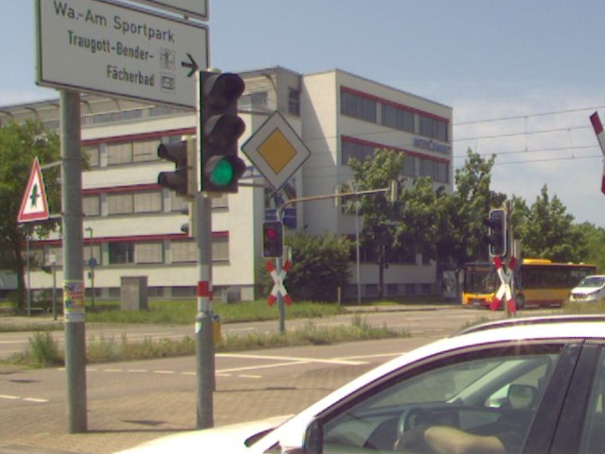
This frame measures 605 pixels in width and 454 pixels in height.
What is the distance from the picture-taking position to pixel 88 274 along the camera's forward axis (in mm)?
64060

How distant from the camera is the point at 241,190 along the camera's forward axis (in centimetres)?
912

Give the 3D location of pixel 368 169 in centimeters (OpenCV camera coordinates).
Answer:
(452, -357, 6074)

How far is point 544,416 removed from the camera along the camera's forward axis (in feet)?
10.3

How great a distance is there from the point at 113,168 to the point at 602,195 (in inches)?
2082

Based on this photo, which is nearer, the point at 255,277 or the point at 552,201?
the point at 255,277

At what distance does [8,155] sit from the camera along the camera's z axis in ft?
167

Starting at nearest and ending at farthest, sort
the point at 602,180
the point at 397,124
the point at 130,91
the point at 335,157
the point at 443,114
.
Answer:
the point at 130,91, the point at 602,180, the point at 335,157, the point at 397,124, the point at 443,114

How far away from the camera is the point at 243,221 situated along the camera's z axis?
2246 inches

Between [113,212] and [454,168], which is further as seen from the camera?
[454,168]

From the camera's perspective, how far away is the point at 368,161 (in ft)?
199

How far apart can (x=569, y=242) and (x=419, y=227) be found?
63.0ft

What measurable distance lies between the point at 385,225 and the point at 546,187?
21213mm

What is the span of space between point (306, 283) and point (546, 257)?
24216mm

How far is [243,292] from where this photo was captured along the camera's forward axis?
5682cm

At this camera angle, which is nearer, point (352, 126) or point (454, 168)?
point (352, 126)

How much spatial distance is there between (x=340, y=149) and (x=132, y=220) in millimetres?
14495

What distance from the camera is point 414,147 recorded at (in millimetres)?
69802

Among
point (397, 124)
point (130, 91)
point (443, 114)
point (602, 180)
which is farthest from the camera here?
point (443, 114)

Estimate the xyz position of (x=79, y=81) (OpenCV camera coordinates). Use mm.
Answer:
(-2423, -1529, 10635)

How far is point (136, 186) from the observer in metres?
62.0

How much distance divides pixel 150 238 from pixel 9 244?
11049mm

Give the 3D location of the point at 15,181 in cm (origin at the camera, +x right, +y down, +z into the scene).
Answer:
(-1469, -220, 4984)
